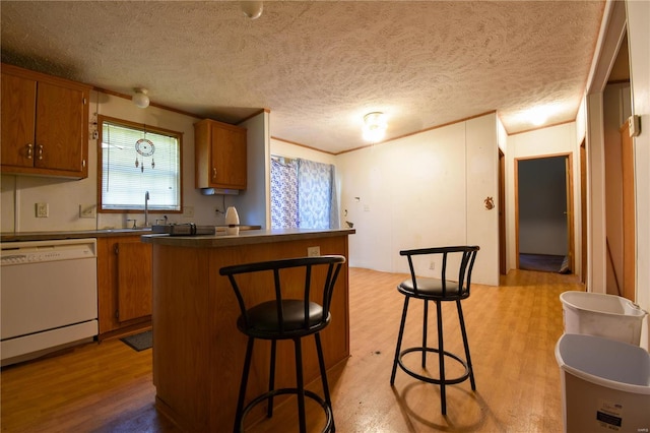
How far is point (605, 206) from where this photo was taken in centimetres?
257

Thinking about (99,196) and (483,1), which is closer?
(483,1)

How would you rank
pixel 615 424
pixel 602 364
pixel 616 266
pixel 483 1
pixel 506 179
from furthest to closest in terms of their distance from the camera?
pixel 506 179
pixel 616 266
pixel 483 1
pixel 602 364
pixel 615 424

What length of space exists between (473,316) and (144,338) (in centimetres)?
301

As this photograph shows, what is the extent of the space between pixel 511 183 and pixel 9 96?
6.15 meters

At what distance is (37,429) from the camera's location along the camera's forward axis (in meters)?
1.31

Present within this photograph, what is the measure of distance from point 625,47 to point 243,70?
3076mm

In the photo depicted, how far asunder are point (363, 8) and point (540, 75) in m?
2.12

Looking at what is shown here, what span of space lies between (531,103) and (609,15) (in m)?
1.84

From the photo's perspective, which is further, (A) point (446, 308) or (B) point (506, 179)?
(B) point (506, 179)

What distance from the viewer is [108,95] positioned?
2842mm

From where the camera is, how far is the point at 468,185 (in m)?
3.93

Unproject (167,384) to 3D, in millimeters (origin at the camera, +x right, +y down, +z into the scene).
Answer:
(-811, 864, 1403)

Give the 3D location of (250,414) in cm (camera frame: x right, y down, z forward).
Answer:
(-36, 96, 133)

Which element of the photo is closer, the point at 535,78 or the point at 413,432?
the point at 413,432

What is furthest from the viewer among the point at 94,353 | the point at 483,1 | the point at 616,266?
the point at 616,266

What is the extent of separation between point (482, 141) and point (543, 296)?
6.90 ft

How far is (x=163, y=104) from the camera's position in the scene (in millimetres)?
3189

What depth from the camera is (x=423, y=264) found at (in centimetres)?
434

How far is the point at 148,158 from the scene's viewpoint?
10.3 feet

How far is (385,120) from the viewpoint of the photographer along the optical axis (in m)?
3.88

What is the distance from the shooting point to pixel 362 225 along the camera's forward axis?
5.29 meters

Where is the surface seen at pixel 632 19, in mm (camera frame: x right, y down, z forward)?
(1460, -934, 1298)
